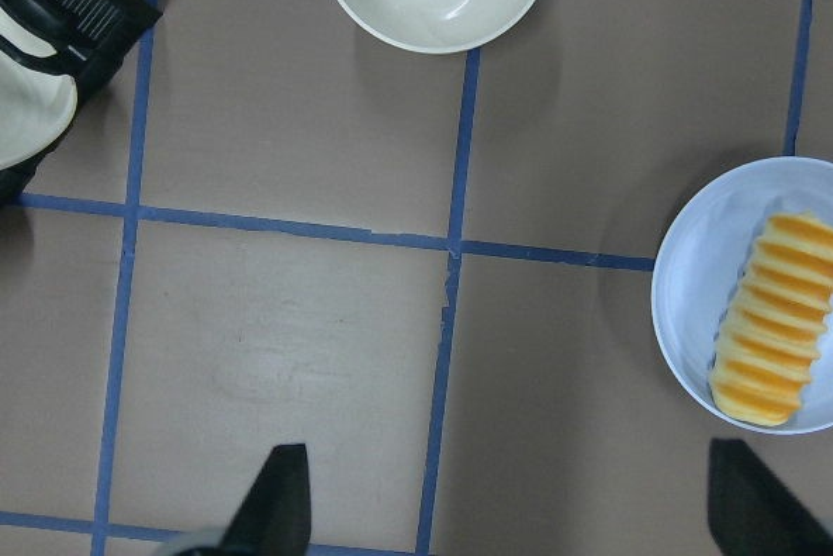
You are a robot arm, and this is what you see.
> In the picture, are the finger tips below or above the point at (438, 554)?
Above.
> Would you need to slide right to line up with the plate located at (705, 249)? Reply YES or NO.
YES.
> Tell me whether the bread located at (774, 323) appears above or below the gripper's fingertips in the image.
Above.
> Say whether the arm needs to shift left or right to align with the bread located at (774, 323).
Right.
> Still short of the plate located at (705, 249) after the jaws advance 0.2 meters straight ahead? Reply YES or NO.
YES.
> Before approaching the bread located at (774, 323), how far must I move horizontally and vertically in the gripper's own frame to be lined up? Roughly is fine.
Right: 0.20 meters, down: 0.04 meters.
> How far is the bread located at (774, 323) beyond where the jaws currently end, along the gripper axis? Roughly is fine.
0.29 meters.
